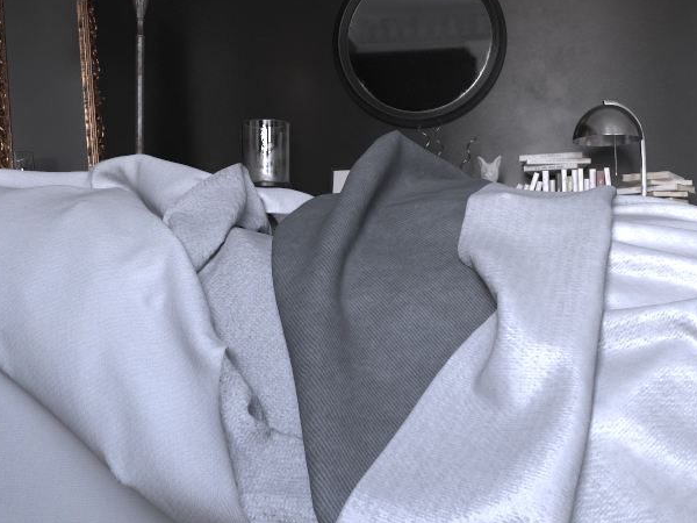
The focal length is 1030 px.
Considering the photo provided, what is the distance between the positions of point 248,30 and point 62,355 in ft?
14.4

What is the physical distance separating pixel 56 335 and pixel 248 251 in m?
0.29

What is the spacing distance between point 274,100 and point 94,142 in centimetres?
103

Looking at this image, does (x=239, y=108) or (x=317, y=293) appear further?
(x=239, y=108)

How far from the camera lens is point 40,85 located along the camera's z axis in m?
4.55

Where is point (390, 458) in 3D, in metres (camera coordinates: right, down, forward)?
(0.05, 0.22, 1.17)

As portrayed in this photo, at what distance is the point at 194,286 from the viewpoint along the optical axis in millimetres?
1432

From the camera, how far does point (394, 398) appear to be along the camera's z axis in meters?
1.24

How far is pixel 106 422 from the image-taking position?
4.46 feet

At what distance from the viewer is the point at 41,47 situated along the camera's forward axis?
4.60 m

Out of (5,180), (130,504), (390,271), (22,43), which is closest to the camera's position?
(390,271)

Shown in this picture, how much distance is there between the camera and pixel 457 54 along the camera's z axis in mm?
5323

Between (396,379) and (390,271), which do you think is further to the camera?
(390,271)

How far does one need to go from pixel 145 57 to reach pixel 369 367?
4.75m

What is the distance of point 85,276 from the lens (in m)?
1.51

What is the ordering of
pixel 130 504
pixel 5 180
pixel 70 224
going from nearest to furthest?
pixel 130 504 → pixel 70 224 → pixel 5 180

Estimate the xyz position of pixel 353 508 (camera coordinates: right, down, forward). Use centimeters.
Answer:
(1, 26, 112)

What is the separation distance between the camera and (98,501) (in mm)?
1532

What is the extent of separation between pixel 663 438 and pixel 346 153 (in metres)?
4.41

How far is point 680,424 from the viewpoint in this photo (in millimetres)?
1141

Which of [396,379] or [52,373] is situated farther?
[52,373]

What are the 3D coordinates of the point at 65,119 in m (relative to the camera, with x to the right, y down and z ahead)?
(-1.28, -0.65, 4.76)

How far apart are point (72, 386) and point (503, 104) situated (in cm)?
418
